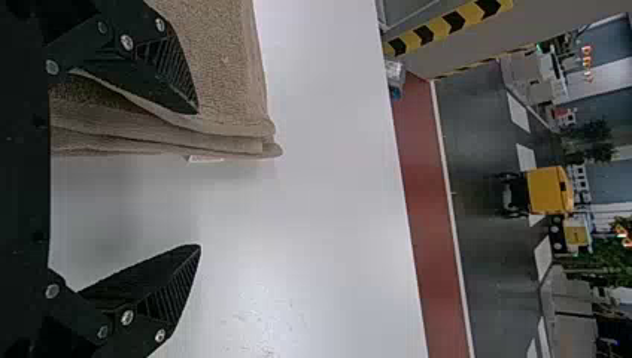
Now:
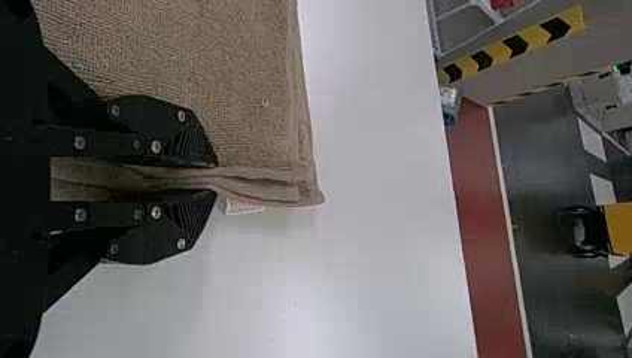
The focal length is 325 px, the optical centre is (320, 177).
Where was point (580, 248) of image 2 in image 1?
[507, 210]
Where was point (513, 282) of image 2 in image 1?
[451, 243]
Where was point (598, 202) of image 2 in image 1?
[522, 168]
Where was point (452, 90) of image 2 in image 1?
[397, 63]
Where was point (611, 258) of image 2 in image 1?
[531, 217]
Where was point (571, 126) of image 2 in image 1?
[501, 100]
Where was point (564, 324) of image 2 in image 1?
[492, 276]
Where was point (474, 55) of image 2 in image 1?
[417, 30]
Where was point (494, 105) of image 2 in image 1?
[435, 79]
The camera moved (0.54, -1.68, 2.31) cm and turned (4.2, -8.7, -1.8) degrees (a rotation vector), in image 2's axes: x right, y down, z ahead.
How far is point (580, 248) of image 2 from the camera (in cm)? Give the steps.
Match in image 1: (507, 210)
Lens distortion: small
Without the rotation = (507, 210) rotated by (-4.2, 8.7, 1.8) degrees = (581, 247)
Shift in x = 581 - 580 = 1 px, too small to triangulate
Depth by eye ≈ 378.1 cm
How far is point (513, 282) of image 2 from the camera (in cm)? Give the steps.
Match in image 1: (451, 243)
Lens distortion: small
Without the rotation = (451, 243) rotated by (-4.2, 8.7, 1.8) degrees = (513, 280)
Shift in y = 280 - 282 = -2 px, too small to triangulate
Depth by eye ≈ 241.5 cm
